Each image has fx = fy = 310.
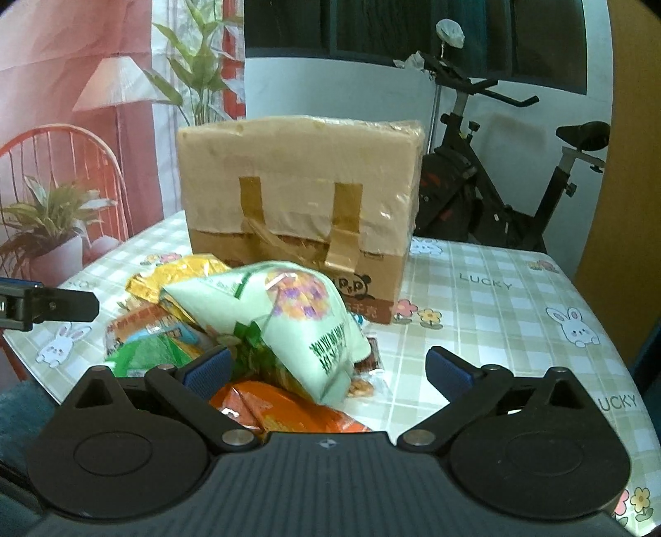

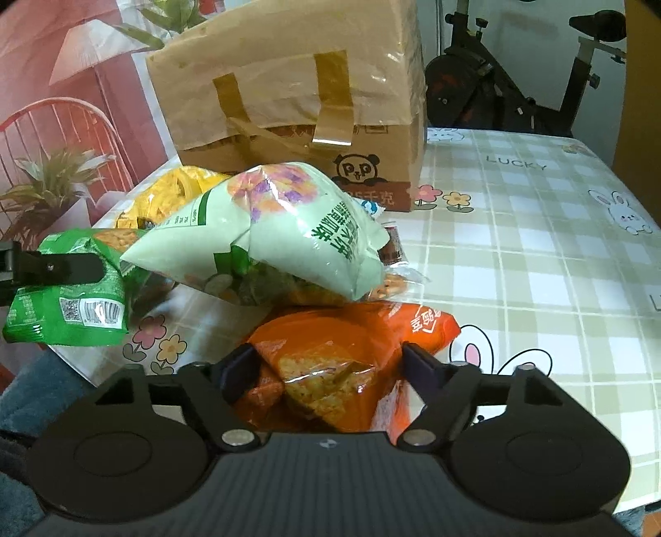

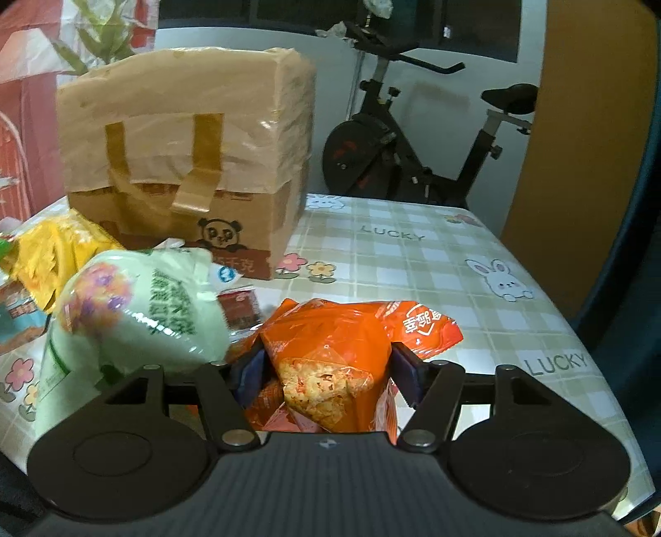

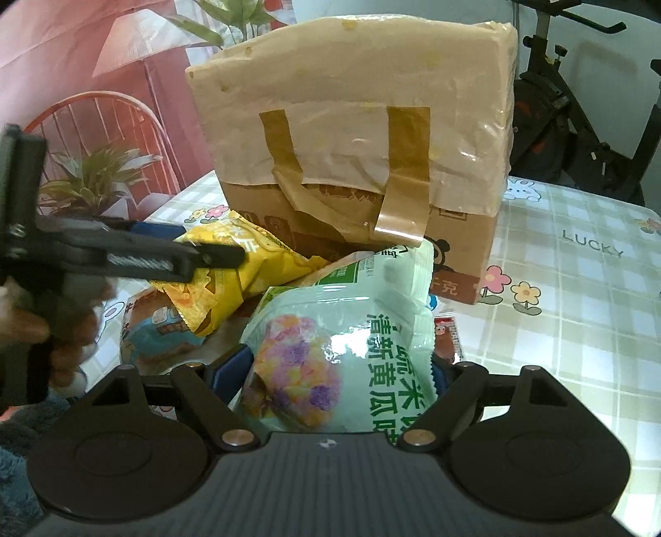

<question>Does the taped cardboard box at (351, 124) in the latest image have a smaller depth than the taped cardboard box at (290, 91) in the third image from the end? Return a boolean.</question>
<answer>True</answer>
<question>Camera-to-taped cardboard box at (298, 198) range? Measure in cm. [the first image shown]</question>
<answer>31.4 centimeters.</answer>
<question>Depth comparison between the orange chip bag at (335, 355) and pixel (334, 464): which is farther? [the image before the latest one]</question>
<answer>The orange chip bag at (335, 355).</answer>
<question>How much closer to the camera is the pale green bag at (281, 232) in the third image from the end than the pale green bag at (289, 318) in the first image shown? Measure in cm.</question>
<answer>7.2 centimeters.</answer>
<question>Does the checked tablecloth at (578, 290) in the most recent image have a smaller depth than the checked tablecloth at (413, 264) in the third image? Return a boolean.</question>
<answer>True</answer>
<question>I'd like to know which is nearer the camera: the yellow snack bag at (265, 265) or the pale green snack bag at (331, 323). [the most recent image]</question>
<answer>The pale green snack bag.</answer>
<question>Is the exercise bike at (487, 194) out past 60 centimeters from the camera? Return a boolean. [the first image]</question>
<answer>True</answer>
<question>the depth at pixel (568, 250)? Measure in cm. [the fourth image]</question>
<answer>27.1 centimeters.</answer>
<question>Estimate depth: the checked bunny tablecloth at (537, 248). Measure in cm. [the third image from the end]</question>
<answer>23.1 centimeters.</answer>
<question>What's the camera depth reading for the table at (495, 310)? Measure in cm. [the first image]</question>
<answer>37.8 centimeters.</answer>
